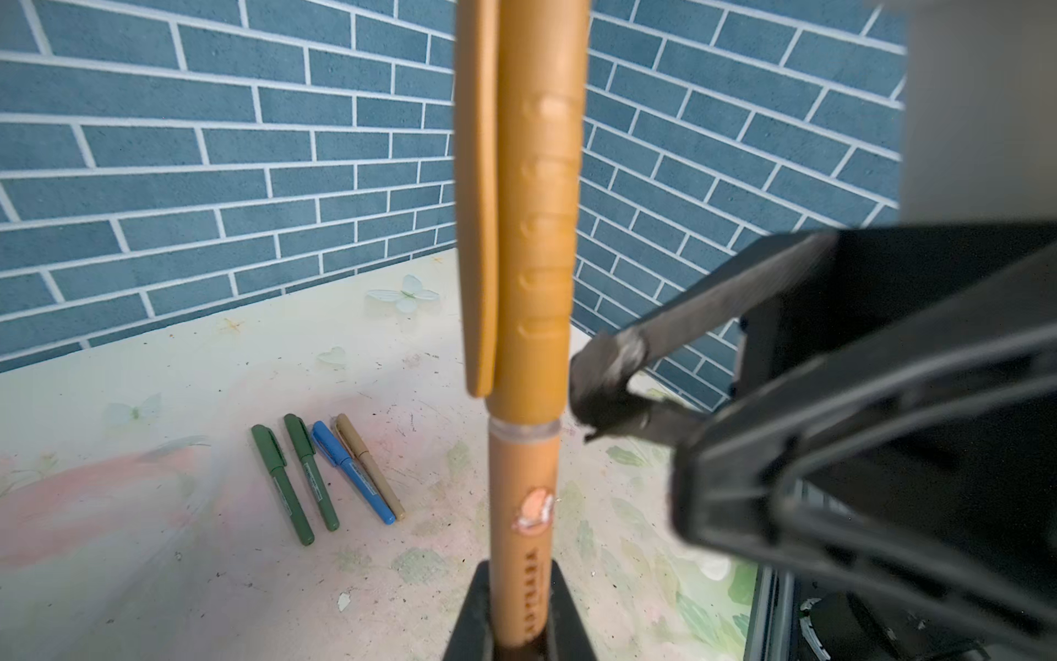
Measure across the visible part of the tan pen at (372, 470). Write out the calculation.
Actual size: about 13.4 cm
Edge pixels: (337, 417), (404, 518)
Apparent size = sqrt((404 - 337)^2 + (518 - 417)^2) = 121 px
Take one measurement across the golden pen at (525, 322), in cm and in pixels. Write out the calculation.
Actual size: about 1.5 cm
Edge pixels: (463, 321), (569, 324)
Apparent size = sqrt((569 - 463)^2 + (324 - 321)^2) = 106 px
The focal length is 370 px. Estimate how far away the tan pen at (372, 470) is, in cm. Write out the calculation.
Distance = focal length * actual size / apparent size = 370 * 13.4 / 121 = 41.0 cm
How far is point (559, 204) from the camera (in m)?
0.047
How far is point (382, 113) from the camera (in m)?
0.544
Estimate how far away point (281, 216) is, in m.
0.507
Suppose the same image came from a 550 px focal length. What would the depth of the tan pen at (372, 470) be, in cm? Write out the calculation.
Distance = focal length * actual size / apparent size = 550 * 13.4 / 121 = 60.9 cm
